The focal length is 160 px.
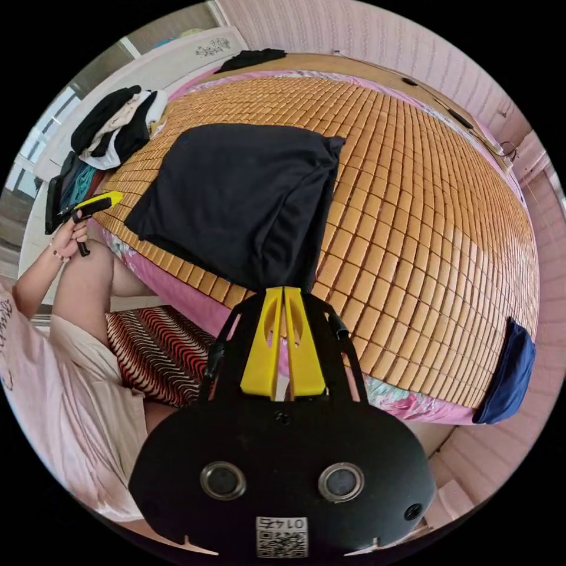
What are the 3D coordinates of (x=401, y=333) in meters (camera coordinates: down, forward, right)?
(0.055, 0.172, 0.146)

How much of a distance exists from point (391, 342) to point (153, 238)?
1.295 feet

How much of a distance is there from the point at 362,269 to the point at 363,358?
4.20 inches

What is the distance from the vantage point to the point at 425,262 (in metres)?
0.175

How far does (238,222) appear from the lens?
0.200 metres

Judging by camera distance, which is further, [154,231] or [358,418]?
[154,231]

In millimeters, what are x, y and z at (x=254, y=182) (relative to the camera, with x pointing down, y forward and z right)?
(-147, 198, -41)

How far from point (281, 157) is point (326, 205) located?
3.85 inches

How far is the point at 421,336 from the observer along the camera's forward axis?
16.8 cm

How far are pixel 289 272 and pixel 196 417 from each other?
163 millimetres

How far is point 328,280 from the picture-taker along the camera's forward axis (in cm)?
19.0

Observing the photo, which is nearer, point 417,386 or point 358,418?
point 358,418

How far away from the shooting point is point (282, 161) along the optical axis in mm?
191

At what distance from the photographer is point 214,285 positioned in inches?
8.15

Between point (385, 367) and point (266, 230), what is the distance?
22.6 centimetres

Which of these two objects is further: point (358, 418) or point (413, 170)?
point (413, 170)

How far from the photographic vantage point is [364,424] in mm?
40

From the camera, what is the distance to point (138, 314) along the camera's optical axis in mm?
315

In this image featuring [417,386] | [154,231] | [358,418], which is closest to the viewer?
[358,418]

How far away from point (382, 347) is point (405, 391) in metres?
0.084

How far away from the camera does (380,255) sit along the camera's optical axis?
0.185 m

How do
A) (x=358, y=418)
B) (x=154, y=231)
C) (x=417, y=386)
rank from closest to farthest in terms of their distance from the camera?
(x=358, y=418) → (x=417, y=386) → (x=154, y=231)

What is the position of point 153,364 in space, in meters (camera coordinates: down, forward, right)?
(0.142, 0.241, -0.251)
